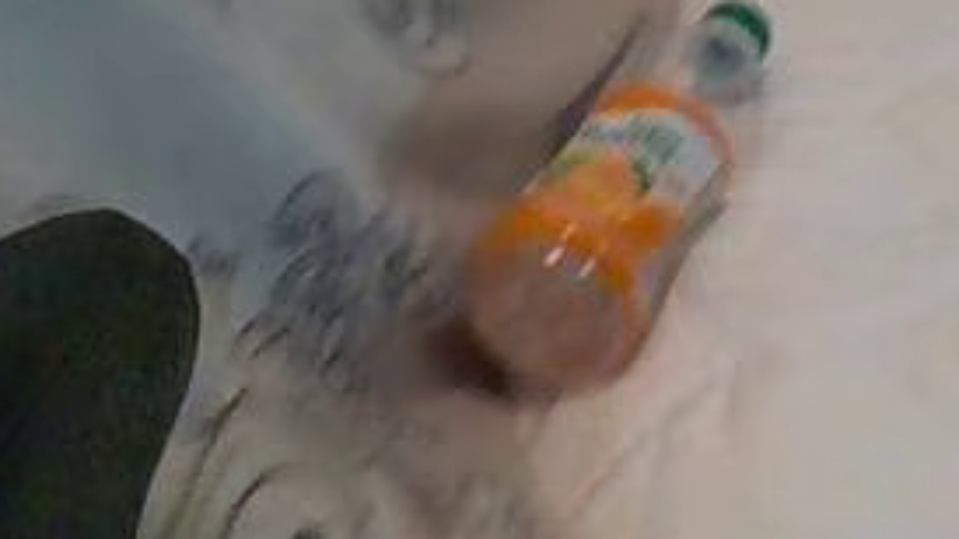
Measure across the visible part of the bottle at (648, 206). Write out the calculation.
Physical size: about 5.3 cm
Opposite edges: (572, 137), (692, 246)
Apparent size = sqrt((692 - 572)^2 + (246 - 137)^2) = 162 px
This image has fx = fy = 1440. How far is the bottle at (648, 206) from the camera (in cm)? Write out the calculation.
Distance = focal length * physical size / apparent size = 1440 * 5.3 / 162 = 47.1 cm
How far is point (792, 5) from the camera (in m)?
0.612
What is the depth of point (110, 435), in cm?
8.7
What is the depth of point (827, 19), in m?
0.598
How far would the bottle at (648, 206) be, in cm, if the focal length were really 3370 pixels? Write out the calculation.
Distance = focal length * physical size / apparent size = 3370 * 5.3 / 162 = 110.3 cm
